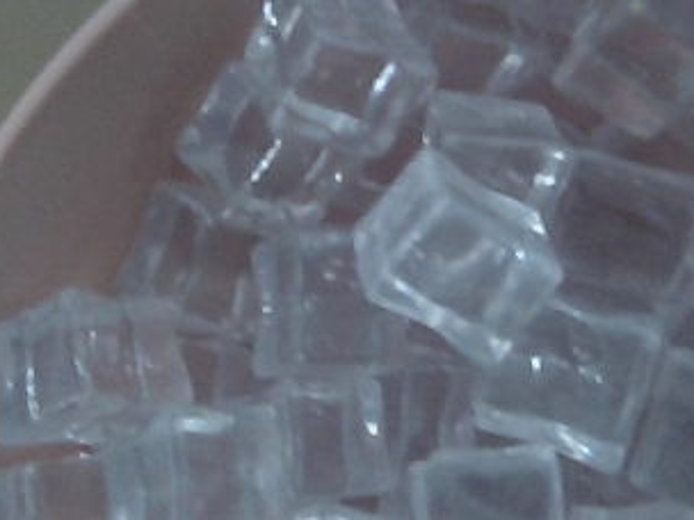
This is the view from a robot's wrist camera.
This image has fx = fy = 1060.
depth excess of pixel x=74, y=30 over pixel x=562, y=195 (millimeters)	108
